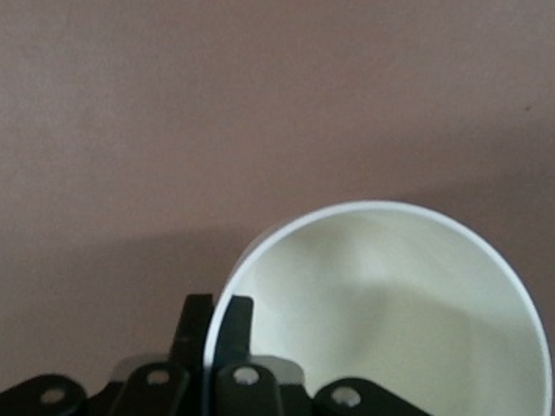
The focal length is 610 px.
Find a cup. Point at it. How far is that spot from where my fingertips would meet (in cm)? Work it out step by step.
Where the fingertips would meet: at (216, 353), depth: about 16.4 cm
Cup: at (385, 293), depth: about 19.9 cm
Ahead = object depth - fingertip depth = 19.9 - 16.4 = 3.5 cm
Right of the fingertips: about 5.4 cm
Down from the fingertips: about -0.7 cm
Straight-line distance = sqrt(ahead^2 + right^2 + down^2) = sqrt(3.5^2 + 5.4^2 + (-0.7)^2) = 6.5 cm
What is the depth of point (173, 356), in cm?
13.0
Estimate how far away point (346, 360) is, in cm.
20.5
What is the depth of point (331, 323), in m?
0.206
